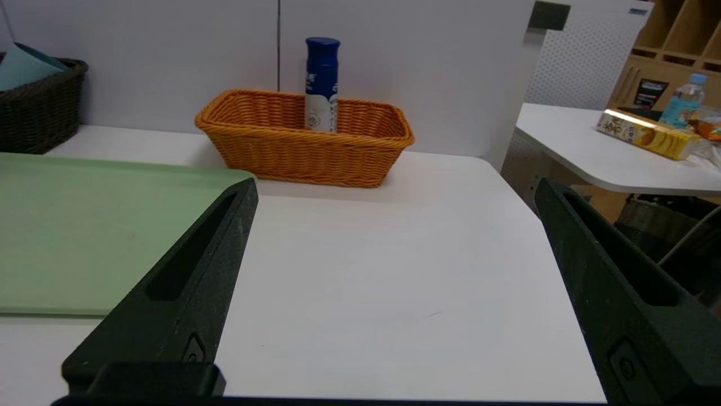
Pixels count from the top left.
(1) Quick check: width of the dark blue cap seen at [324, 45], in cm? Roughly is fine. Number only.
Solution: 4
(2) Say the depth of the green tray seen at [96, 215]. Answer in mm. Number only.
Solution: 408
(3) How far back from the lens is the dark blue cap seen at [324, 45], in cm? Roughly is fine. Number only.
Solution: 50
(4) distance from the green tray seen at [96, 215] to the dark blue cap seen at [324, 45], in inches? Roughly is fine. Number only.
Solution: 14
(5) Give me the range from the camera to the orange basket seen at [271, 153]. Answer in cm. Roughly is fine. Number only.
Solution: 50
